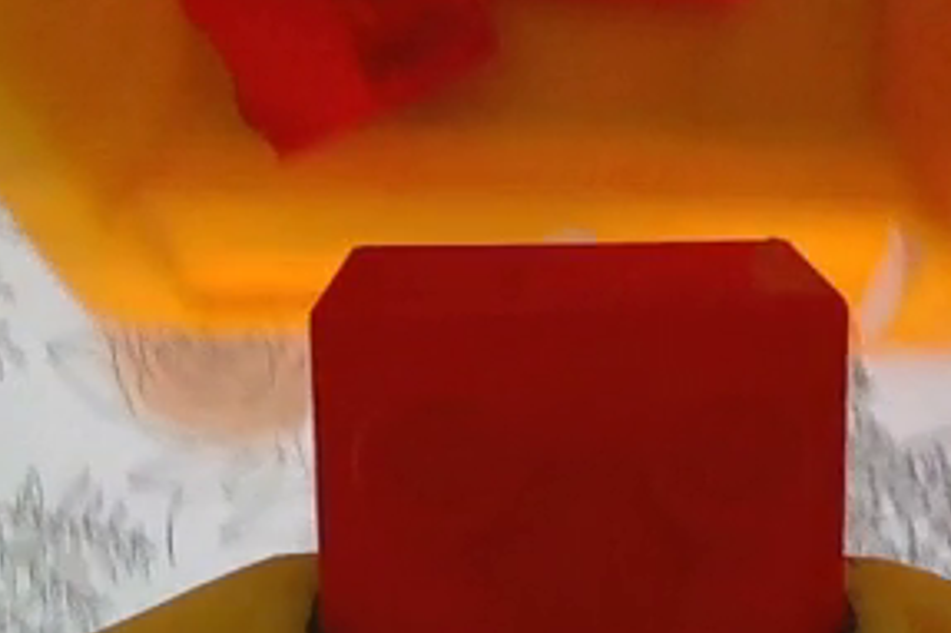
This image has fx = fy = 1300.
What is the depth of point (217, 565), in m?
0.21
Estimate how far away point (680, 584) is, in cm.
7.7
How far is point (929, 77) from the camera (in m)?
0.16
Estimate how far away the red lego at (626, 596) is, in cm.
7.8
